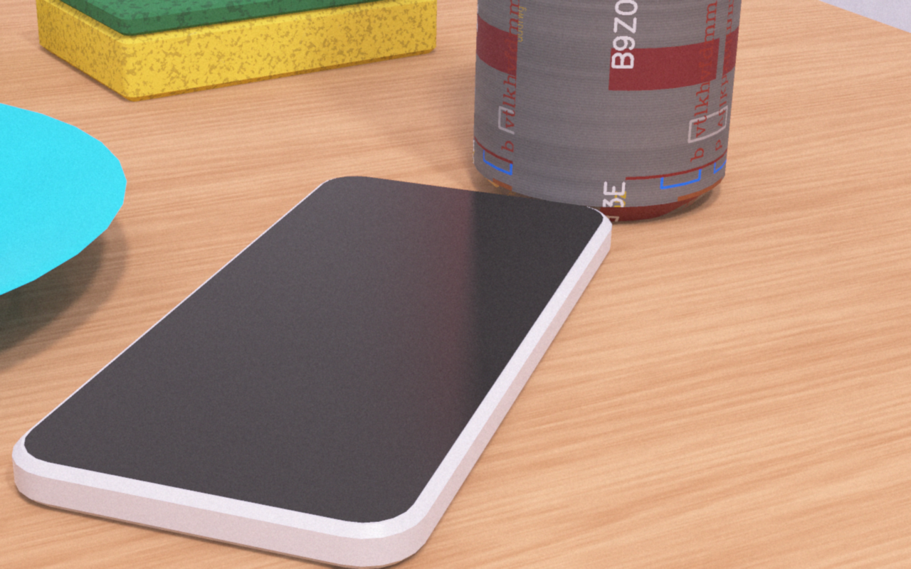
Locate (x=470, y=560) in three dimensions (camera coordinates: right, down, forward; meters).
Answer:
(0.002, 0.043, 0.250)

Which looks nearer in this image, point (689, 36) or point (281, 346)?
point (281, 346)

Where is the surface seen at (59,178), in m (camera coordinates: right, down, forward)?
(-0.089, -0.024, 0.359)

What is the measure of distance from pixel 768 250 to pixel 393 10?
17.7 centimetres

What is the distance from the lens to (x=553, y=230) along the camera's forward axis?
14.00 inches

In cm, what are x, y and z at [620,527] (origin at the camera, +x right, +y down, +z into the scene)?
(2.7, 3.9, 26.0)

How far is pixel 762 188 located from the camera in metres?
0.408

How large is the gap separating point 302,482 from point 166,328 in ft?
0.209

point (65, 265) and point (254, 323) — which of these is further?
point (65, 265)

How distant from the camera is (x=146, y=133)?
43.7 centimetres

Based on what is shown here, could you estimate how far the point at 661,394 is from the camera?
0.303 meters

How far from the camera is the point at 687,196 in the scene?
382 millimetres

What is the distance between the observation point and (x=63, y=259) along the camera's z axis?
0.306m

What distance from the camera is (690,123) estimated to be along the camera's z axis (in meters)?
0.374

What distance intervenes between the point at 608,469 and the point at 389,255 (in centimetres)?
8.5

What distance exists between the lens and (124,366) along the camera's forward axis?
29.0 cm

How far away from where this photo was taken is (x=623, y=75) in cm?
36.3

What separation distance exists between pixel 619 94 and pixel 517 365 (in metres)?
0.094

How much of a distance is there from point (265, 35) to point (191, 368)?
20.7cm

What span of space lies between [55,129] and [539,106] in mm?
114
